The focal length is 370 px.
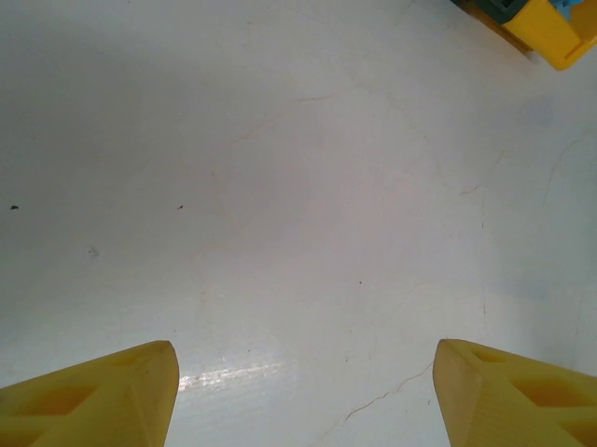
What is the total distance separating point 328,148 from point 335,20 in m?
0.076

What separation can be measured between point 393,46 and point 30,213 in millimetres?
228

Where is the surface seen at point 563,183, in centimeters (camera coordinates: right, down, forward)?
(31.2, -4.6, 42.8)

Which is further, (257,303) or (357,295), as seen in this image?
(357,295)

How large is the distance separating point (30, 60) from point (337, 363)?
20.7cm

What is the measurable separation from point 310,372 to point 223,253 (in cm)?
8.8

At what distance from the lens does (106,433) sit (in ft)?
0.208

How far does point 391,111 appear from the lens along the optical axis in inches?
9.62

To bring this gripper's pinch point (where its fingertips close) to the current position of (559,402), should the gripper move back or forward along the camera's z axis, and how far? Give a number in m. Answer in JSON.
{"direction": "back", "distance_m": 0.024}

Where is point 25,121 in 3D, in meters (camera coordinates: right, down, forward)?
(-0.097, -0.036, 0.129)

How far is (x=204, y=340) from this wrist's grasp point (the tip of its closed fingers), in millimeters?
91

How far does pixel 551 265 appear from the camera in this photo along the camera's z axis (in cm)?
41.0

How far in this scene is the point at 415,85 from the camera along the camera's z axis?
0.259 meters

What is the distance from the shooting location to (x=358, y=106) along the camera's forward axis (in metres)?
0.227

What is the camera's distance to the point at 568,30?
1.021 feet

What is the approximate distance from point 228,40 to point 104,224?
4.04 inches

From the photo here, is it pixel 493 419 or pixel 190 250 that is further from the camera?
pixel 190 250

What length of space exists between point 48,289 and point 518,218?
0.382 m

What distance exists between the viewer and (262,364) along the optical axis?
18.9cm

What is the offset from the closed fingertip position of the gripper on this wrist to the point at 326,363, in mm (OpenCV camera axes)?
(14, 48, 121)

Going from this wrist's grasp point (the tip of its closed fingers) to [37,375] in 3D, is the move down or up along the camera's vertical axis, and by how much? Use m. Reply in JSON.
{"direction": "down", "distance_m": 0.021}

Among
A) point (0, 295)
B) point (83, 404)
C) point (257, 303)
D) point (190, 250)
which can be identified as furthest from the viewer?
point (257, 303)

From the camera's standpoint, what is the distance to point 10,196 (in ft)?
0.417

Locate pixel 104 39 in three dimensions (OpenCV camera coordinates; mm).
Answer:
(-77, -72, 143)

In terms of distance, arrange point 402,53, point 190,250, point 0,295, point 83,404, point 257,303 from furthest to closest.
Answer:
point 402,53 → point 257,303 → point 190,250 → point 0,295 → point 83,404

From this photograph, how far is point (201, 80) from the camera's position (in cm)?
16.7

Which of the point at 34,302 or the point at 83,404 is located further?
the point at 34,302
